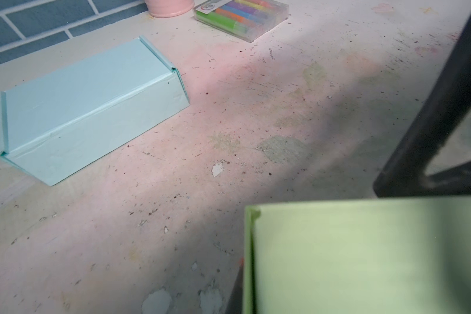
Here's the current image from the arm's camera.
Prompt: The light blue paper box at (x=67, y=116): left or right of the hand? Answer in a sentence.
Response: With the gripper as reference, the light blue paper box at (x=67, y=116) sits to the left.

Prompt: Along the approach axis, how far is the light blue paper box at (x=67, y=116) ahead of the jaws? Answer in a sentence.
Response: The forward distance from the fingertips along the gripper's axis to the light blue paper box at (x=67, y=116) is 11.1 cm.

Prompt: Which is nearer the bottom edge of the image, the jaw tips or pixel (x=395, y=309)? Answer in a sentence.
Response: Pixel (x=395, y=309) is closer to the bottom edge than the jaw tips.

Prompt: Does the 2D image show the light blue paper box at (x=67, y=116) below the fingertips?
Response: No.

